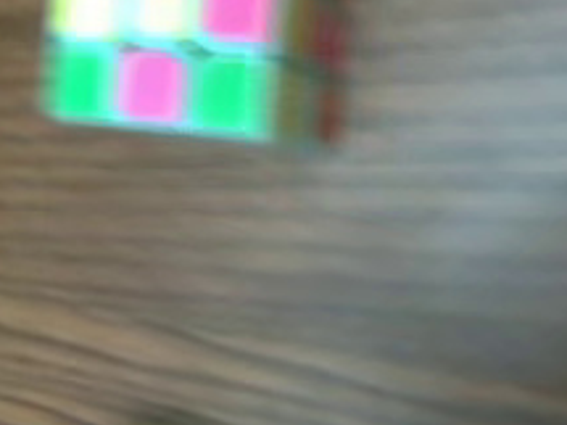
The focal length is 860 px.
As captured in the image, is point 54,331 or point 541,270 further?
point 54,331

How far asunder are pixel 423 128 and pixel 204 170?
0.209 ft

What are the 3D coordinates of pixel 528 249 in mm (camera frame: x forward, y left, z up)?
(218, -61, -9)

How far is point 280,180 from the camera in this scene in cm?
24.0

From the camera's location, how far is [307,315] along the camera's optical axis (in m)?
0.24

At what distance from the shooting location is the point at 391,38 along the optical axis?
0.751 ft

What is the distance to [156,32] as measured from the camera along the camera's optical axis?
0.19 metres

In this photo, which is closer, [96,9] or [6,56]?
[96,9]

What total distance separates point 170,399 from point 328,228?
6.9 cm

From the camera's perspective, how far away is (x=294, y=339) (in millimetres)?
238

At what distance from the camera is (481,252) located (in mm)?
222

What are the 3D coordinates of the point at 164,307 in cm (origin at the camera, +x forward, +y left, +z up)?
(25.1, 3.5, -2.8)

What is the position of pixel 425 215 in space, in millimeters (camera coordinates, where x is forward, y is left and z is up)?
(226, -37, 0)

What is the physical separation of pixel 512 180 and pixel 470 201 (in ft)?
0.04

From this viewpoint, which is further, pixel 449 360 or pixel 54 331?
pixel 54 331

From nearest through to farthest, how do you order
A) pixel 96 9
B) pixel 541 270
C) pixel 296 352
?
pixel 96 9 < pixel 541 270 < pixel 296 352

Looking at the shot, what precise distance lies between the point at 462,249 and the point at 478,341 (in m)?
0.02

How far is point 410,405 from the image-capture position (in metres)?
0.23

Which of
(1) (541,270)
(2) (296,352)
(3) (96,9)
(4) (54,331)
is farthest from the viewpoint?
(4) (54,331)

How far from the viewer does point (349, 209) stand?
0.765ft

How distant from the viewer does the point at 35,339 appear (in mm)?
266

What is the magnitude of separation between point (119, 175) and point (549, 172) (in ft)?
0.40

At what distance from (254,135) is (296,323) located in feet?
0.24
